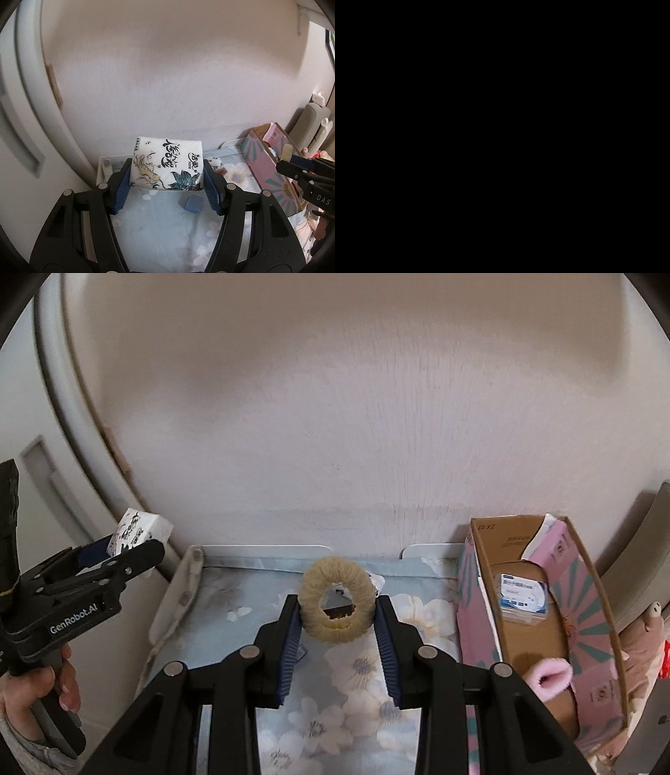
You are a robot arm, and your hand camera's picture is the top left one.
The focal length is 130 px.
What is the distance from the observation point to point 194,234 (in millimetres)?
244

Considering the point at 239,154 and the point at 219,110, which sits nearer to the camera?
the point at 219,110

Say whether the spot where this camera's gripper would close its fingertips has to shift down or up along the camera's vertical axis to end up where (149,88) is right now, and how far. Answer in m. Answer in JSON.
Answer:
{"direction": "up", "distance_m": 0.129}

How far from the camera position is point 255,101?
0.31m

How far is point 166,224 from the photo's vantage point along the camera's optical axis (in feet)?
0.87

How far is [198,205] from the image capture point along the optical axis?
0.963ft

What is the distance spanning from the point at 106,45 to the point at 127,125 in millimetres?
190

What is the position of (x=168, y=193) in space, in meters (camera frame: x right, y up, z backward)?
(0.005, -0.161, -0.327)

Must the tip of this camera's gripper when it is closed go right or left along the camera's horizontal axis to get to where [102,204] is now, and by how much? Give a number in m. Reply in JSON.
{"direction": "left", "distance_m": 0.035}

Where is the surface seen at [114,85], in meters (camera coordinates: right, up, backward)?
(-0.105, 0.098, -0.229)

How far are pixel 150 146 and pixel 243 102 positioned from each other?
313mm

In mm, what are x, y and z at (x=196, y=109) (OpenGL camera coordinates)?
(70, 61, -301)

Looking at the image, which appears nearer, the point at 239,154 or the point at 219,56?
the point at 219,56

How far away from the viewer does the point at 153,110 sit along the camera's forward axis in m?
0.29

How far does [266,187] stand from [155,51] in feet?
1.61

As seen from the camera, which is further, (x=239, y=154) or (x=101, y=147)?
(x=239, y=154)

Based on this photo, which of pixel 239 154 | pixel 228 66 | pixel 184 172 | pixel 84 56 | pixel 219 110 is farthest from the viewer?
pixel 239 154

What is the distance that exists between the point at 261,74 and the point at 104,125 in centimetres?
42.8

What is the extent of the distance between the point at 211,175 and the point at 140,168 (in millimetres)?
56

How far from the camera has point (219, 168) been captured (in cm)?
38.9

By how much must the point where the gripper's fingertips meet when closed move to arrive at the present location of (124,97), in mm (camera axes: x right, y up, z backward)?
(-88, 113, -122)

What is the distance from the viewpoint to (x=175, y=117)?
30.8 cm

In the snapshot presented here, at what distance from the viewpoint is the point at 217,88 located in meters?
0.27

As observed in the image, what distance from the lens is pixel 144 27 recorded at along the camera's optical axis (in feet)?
0.54

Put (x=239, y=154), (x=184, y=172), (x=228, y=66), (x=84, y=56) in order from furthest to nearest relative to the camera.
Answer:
1. (x=239, y=154)
2. (x=228, y=66)
3. (x=84, y=56)
4. (x=184, y=172)

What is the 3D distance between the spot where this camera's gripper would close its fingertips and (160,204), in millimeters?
229

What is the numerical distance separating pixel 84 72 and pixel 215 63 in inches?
10.42
